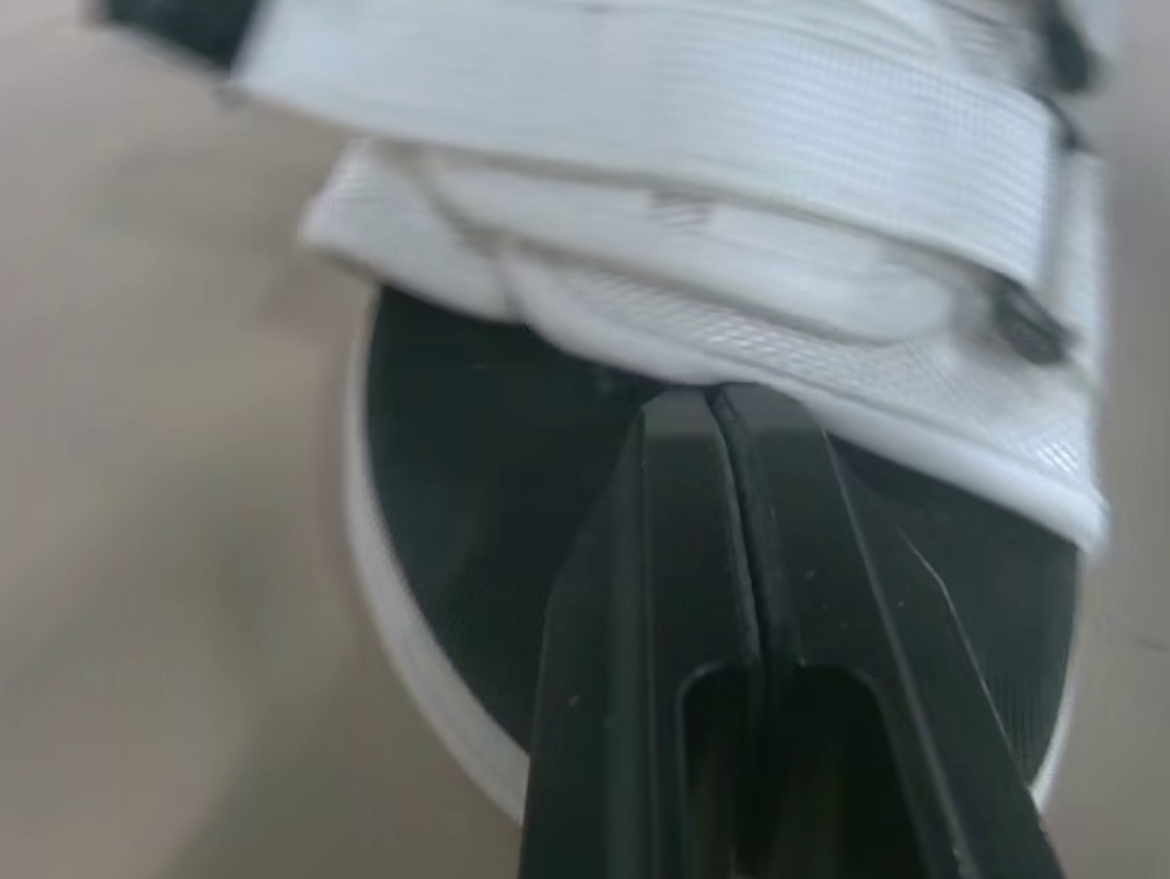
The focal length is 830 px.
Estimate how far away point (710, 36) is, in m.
0.10
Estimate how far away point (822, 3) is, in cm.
10.9
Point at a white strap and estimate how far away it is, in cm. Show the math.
Location: (723, 100)
Endpoints: (264, 2), (1055, 182)
Apparent size = √((1055 - 264)² + (182 - 2)²) = 811 px
Physical size ≈ 10.3 cm
Depth = focal length · physical size / apparent size = 830 · 10.3 / 811 = 10.5 cm
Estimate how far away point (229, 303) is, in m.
0.13
